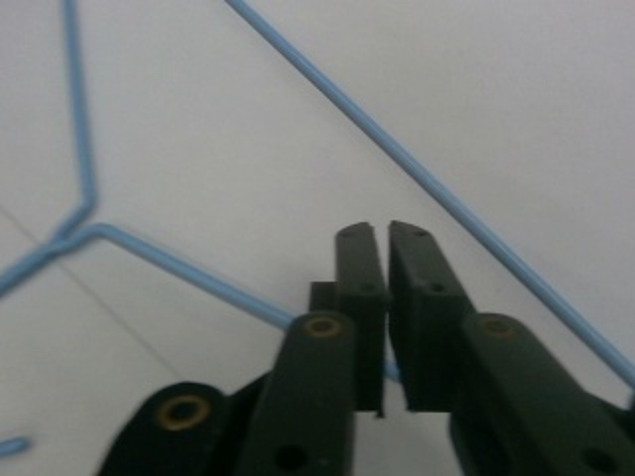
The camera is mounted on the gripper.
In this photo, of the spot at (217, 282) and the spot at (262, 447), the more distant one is the spot at (217, 282).
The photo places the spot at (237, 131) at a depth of 17.2 cm.
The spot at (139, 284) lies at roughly 15.6 cm from the camera.
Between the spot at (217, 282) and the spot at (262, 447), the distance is 11.0 cm.
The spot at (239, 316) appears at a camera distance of 14.8 cm.
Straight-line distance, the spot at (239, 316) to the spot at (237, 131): 7.3 cm.
